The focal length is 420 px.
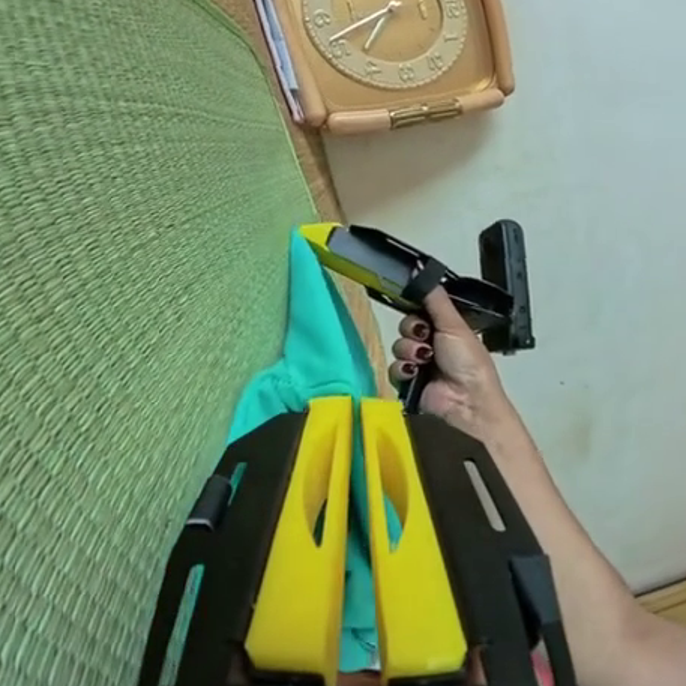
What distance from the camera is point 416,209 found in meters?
0.847

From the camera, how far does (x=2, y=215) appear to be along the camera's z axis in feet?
0.315

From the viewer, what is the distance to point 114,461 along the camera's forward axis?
0.399 feet

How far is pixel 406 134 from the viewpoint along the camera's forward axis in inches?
30.56

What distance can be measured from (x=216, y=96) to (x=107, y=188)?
0.189m

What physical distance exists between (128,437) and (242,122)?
309 millimetres

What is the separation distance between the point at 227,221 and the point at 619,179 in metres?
0.871

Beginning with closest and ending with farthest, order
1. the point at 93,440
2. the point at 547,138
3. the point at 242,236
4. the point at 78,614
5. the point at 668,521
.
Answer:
the point at 78,614 < the point at 93,440 < the point at 242,236 < the point at 547,138 < the point at 668,521

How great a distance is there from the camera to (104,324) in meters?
0.135

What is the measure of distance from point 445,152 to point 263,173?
1.781ft

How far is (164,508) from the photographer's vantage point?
0.138m

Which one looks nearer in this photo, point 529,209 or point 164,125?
point 164,125

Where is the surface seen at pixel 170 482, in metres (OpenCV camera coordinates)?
(-0.067, 0.051, 0.147)

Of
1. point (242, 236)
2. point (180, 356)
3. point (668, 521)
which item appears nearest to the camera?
point (180, 356)

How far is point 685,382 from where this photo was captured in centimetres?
98.6

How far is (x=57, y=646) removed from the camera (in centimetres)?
7.2

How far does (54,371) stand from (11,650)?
0.076 m

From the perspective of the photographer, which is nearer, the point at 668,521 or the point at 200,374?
the point at 200,374

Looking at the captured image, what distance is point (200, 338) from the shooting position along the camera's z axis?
0.658ft

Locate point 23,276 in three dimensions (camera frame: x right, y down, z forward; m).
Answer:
(-0.091, -0.023, 0.102)

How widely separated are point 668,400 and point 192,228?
1.334 metres

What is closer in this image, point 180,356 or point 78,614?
point 78,614

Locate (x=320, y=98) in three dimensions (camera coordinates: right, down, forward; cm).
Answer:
(-3.7, -38.6, 61.3)
